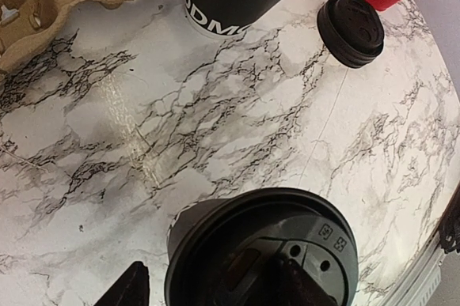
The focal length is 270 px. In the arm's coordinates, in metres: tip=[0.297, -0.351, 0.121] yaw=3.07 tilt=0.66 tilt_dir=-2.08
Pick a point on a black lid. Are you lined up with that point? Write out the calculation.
Black lid: at (351, 31)
Spot straight below the gripper: (213, 273)
Error right in the image ≈ 0.184 m
Error up in the image ≈ 0.187 m
Image right, in the arm's axes = (cos(yaw), sin(yaw)) = (cos(3.07), sin(3.07)) = (-0.997, 0.072)
Image up, in the arm's axes = (-sin(yaw), cos(yaw)) = (-0.072, -0.997)
Move = error right × image right + error up × image up = 0.184 × (-0.997, 0.072) + 0.187 × (-0.072, -0.997) = (-0.197, -0.173) m
Goal = tip + move = (0.297, -0.351) + (-0.197, -0.173) = (0.100, -0.524) m
Distance to move = √((-0.197)² + (-0.173)²) = 0.262 m
Lined up (within 0.02 m)? 0.262 ≥ 0.02, so no
